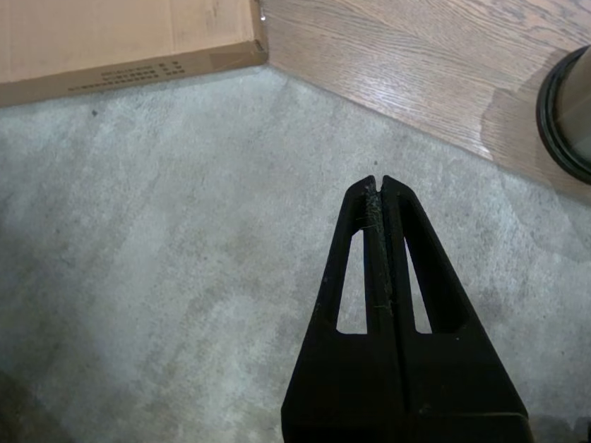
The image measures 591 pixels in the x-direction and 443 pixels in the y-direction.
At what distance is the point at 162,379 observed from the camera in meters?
0.71

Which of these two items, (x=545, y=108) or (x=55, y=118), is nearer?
(x=545, y=108)

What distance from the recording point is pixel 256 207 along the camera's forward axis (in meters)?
0.73

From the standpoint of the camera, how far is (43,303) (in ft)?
2.49

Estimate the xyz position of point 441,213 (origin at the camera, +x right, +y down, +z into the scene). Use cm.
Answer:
(22.4, -1.1, 69.0)

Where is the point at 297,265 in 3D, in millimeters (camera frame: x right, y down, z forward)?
(4, 69, 709)

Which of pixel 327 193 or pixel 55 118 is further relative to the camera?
pixel 55 118

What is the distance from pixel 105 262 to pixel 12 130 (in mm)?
282

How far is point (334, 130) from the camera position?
2.409 feet

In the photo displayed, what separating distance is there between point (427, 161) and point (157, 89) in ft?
1.50

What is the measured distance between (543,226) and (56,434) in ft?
2.62

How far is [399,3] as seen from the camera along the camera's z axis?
759 millimetres

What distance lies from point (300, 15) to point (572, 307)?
63.6 centimetres

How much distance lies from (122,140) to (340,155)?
357mm

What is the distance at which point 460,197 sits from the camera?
690mm

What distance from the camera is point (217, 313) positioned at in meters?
0.71

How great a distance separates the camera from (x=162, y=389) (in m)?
0.71

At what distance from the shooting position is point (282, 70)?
2.512 feet

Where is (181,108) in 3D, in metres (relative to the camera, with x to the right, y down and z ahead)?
(-0.185, -0.184, 0.773)

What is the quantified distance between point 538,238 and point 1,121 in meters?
0.89

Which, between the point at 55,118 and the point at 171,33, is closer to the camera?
the point at 171,33
